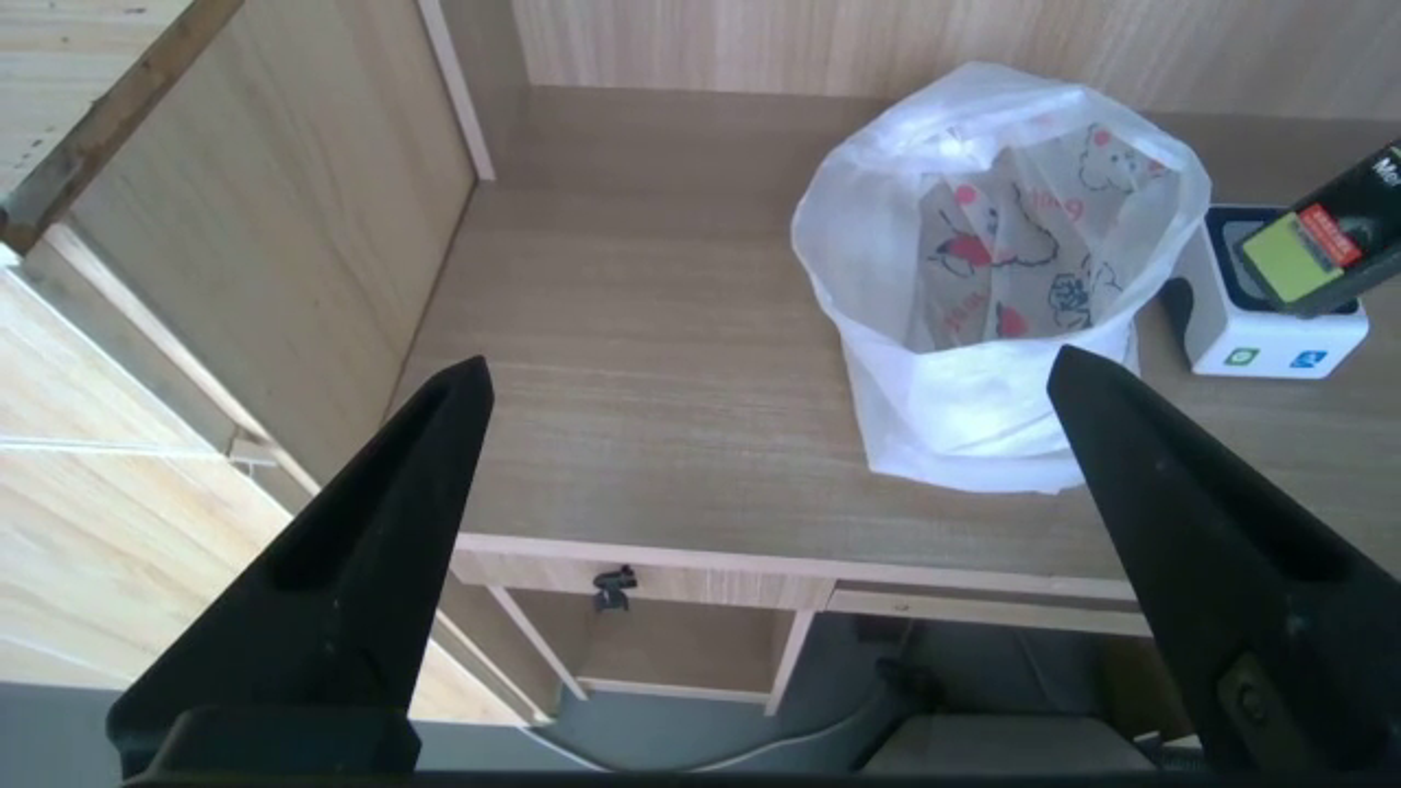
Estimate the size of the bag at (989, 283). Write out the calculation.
Physical size ≈ 24.0 cm
Edge pixels: (802, 200), (1135, 348)
Size in pixels = √((1135 - 802)² + (348 - 200)²) = 364 px
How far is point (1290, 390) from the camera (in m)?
0.50
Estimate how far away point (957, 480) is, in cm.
42.9
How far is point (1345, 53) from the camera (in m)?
0.61
